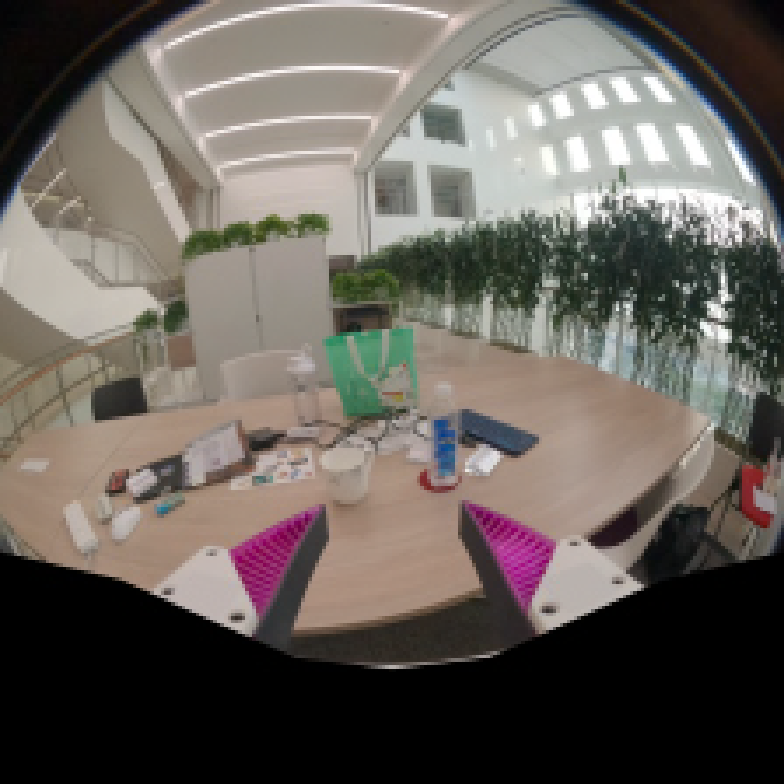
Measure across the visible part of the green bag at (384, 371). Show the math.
True size ≈ 25.1 cm
Opposite edges: (333, 378), (413, 368)
Size in the image = √((413 − 333)² + (378 − 368)²) = 81 px
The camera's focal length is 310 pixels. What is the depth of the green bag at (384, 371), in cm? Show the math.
Depth = focal length × true size / size in the image = 310 × 25.1 / 81 = 96.1 cm
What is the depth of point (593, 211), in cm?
185.9
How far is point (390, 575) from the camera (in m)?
0.400
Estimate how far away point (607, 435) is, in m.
0.712
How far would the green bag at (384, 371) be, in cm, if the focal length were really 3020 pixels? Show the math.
Depth = focal length × true size / size in the image = 3020 × 25.1 / 81 = 935.8 cm
